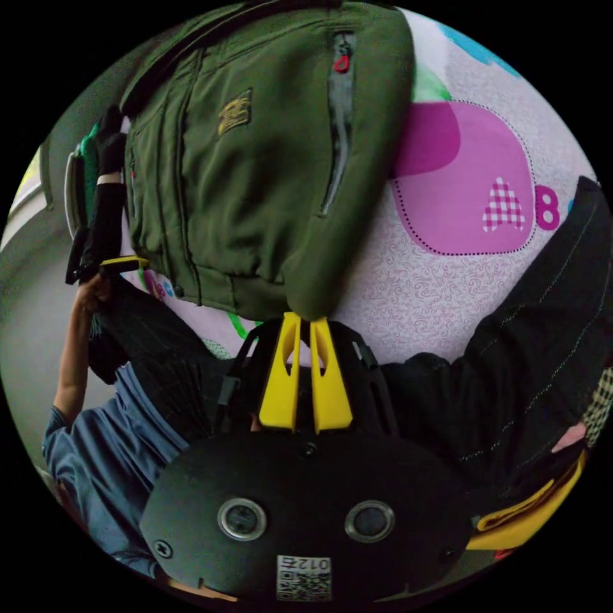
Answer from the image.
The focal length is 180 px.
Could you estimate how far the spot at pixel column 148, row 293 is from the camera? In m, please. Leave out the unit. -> 0.336
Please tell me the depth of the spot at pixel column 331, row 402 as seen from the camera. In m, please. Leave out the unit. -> 0.063
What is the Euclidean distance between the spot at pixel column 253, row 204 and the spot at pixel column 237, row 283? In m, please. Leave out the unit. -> 0.076
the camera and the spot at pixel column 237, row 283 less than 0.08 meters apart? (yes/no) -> No.
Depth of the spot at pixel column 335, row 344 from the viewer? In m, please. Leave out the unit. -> 0.088
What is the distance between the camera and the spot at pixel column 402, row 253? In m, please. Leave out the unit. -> 0.099
